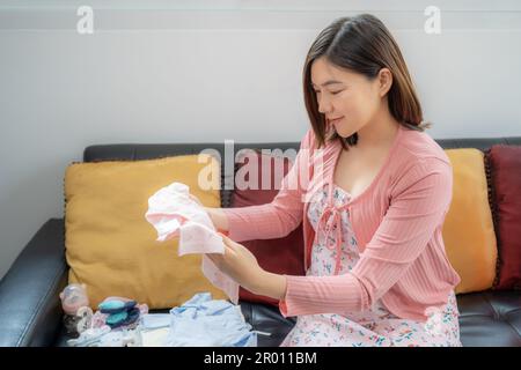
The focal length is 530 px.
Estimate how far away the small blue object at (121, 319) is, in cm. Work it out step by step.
Endpoints: (105, 322), (139, 314)
Actual size ≈ 9.3 cm
Size in pixels = sqrt((139 - 105)^2 + (322 - 314)^2) = 35 px
Distance from the camera = focal length * actual size / size in pixels = 530 * 9.3 / 35 = 140.8 cm
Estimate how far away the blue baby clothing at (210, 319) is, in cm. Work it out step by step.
Endpoints: (165, 338), (256, 338)
Actual size ≈ 22.7 cm
Size in pixels = 256 - 165 = 91 px
Distance from the camera = focal length * actual size / size in pixels = 530 * 22.7 / 91 = 132.2 cm
